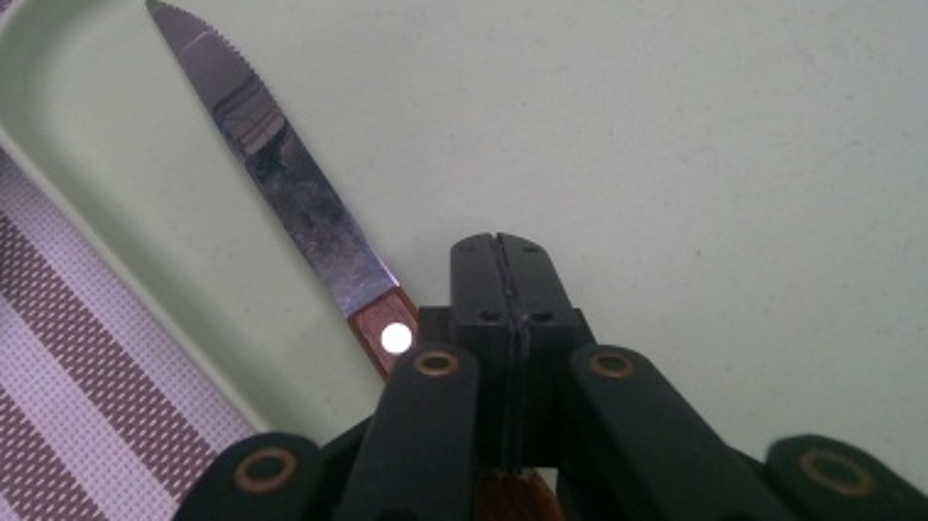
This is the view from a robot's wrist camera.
Question: Would you be wrong to say the blade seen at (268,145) is in neither the centre nor the right of the picture?
Answer: no

Question: Which direction of camera yaw, left or right, would take the blade farther from the middle of the image?
Answer: right

